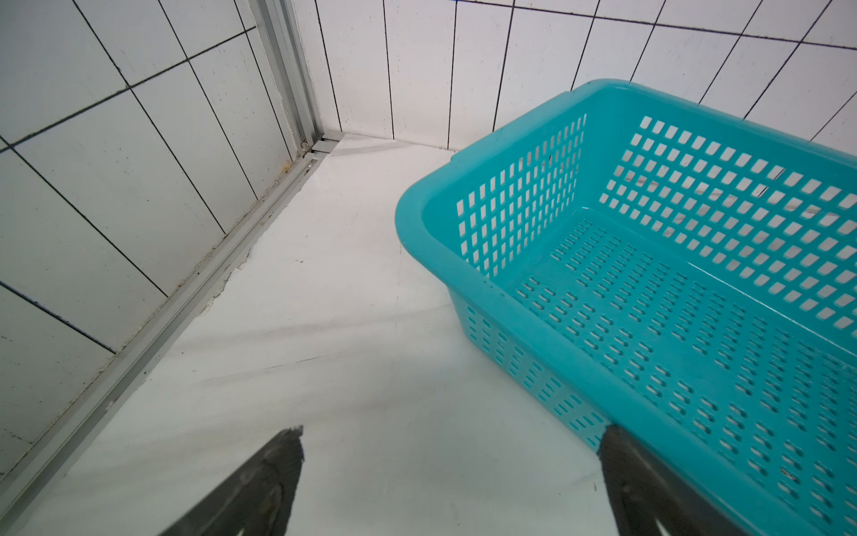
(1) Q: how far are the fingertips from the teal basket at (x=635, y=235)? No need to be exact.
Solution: 28 centimetres.
